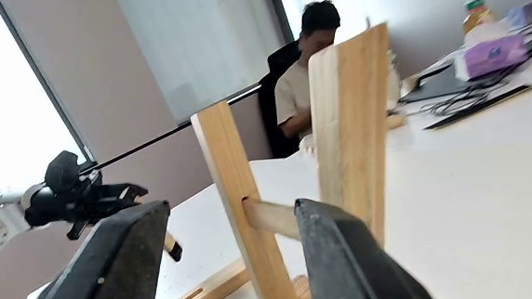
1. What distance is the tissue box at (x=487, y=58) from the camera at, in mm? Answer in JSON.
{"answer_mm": 663}
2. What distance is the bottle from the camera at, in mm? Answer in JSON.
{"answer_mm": 745}
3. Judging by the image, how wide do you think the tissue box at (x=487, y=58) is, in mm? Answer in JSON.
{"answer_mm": 72}
